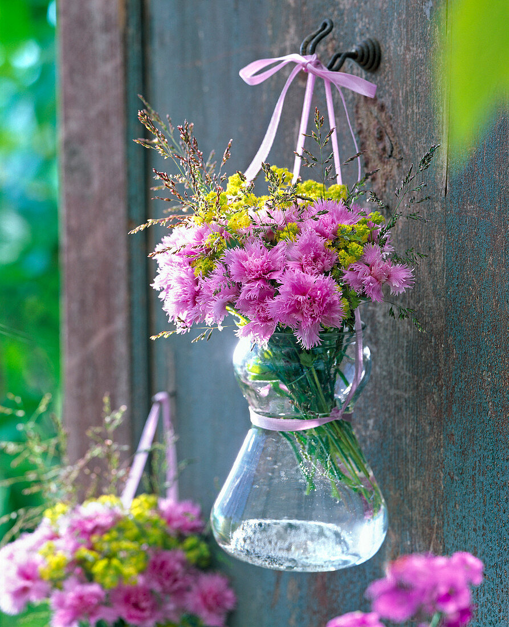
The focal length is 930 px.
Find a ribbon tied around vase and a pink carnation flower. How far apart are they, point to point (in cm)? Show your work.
Ribbon tied around vase: pixel (261, 157), depth ~ 58.3 cm
Pink carnation flower: pixel (307, 305), depth ~ 49.1 cm
Offset in the image plane ~ 9.7 cm
Depth offset = 58.3 - 49.1 = 9.2 cm
Distance = sqrt(offset in the image plane**2 + depth offset**2) = sqrt(9.7**2 + 9.2**2) = 13.4 cm
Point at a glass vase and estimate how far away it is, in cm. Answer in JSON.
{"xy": [302, 466], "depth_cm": 55.1}
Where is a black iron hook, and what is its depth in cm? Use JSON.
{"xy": [357, 54], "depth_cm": 62.3}
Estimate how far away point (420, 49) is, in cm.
58.3
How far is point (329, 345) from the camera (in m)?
0.537
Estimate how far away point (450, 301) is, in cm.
56.8
